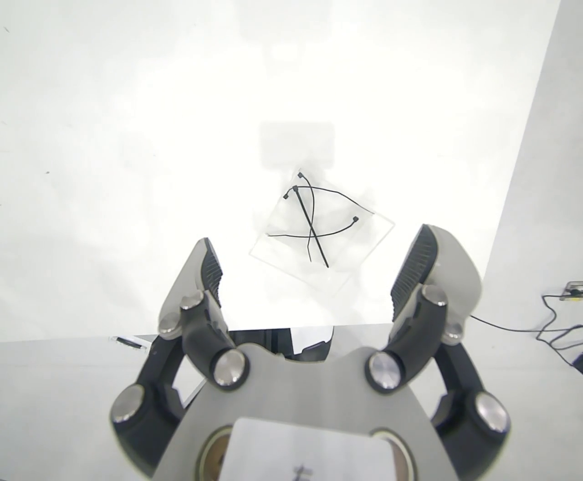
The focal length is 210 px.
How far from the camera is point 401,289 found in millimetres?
93

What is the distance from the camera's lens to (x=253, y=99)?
0.171 m

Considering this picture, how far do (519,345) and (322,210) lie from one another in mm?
1734

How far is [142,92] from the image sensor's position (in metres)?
0.172

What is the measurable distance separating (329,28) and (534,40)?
15.4 cm

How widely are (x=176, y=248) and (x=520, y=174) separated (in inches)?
46.92

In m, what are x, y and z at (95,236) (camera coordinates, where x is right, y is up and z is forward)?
(-0.241, -0.013, 0.230)

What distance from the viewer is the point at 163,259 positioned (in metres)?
0.239

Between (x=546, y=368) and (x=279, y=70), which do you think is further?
(x=546, y=368)

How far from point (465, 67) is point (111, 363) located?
7.260 feet

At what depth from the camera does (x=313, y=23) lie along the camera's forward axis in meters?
0.150

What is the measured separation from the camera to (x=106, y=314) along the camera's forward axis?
0.909 feet

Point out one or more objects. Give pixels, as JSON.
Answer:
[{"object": "clear sheet", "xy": [364, 255]}]

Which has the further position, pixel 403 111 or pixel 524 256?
pixel 524 256

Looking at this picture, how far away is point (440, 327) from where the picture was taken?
6.8 cm

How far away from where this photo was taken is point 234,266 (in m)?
0.239

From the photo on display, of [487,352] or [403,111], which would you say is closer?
[403,111]

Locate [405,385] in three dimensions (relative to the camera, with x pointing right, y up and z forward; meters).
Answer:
(0.026, -0.044, 0.055)
